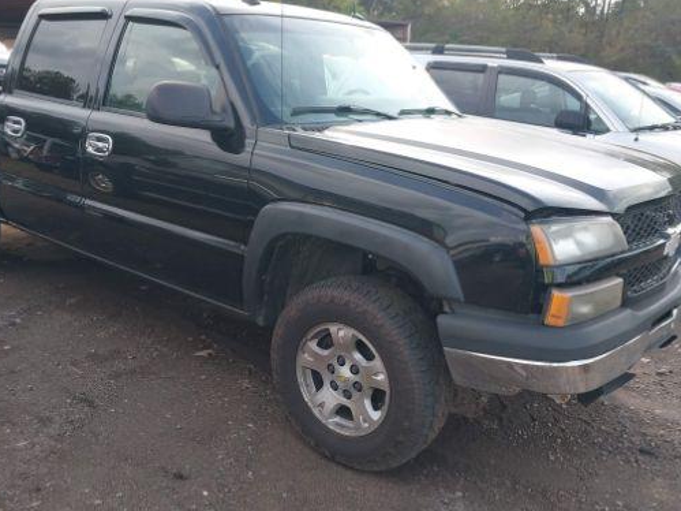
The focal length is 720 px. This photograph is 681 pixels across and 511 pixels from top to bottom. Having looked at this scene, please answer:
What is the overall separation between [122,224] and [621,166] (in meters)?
2.48

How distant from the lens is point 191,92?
3.14 metres

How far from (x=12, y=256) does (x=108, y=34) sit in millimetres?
2505

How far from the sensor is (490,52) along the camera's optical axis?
7.75 meters

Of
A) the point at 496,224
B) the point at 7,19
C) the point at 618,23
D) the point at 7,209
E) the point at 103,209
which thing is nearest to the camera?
the point at 496,224

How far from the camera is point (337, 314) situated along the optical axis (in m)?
2.91

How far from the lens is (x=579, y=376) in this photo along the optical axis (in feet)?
8.44

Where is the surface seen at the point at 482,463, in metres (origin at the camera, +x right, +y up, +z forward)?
(0.62, -0.92, 3.18)

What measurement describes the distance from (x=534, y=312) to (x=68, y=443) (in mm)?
2051

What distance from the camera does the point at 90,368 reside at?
151 inches

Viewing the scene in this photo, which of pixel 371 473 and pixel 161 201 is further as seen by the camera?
pixel 161 201

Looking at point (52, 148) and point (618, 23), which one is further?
point (618, 23)

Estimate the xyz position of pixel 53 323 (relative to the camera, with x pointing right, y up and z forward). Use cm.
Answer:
(-178, -42, 441)

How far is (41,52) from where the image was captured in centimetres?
443

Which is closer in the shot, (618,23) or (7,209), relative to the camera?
(7,209)

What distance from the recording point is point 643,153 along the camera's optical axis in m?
3.72

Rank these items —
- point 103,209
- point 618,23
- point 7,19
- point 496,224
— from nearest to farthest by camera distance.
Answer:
point 496,224 < point 103,209 < point 7,19 < point 618,23

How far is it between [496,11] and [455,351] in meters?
63.2

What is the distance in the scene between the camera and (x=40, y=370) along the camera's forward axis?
377 centimetres

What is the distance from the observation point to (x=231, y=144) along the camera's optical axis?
3277mm

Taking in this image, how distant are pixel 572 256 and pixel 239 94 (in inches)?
64.9

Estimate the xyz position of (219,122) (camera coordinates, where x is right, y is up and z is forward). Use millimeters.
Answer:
(-543, 594, 3222)

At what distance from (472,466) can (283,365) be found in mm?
937
